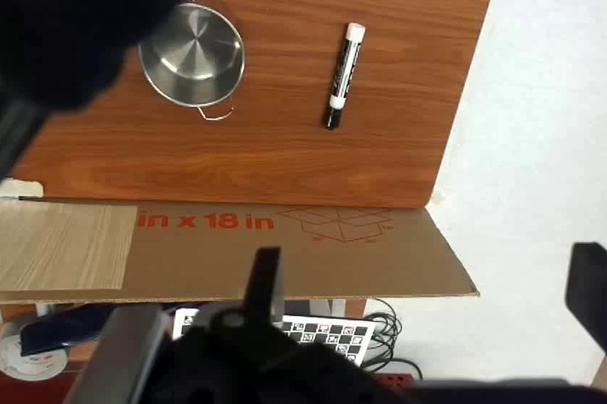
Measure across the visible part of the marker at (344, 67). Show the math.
Physical size ≈ 12.2 cm
Edge pixels: (328, 129), (357, 23)
Size in pixels = √((357 - 328)² + (129 - 23)²) = 110 px
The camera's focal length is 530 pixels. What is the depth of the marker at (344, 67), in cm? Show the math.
Distance from the camera = focal length × physical size / size in pixels = 530 × 12.2 / 110 = 58.8 cm
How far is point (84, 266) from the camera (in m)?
0.54
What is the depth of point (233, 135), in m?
0.61
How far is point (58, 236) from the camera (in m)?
0.57
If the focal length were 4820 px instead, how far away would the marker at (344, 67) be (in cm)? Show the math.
Distance from the camera = focal length × physical size / size in pixels = 4820 × 12.2 / 110 = 534.6 cm
